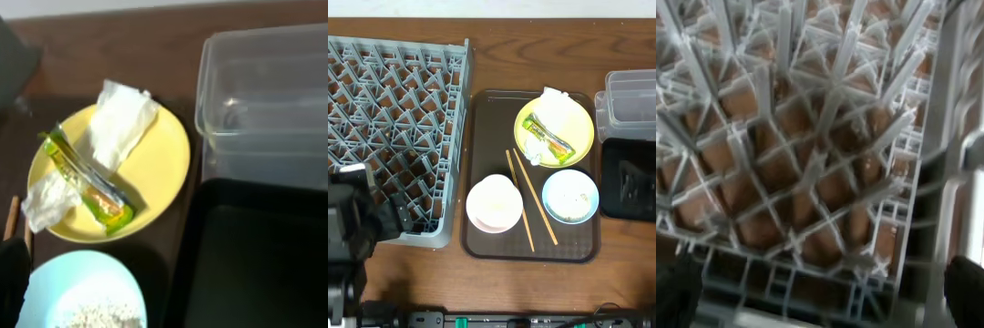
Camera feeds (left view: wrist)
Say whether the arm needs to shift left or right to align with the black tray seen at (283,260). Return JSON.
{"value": "right"}

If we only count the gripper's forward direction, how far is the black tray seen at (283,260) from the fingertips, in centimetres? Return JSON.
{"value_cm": 14.5}

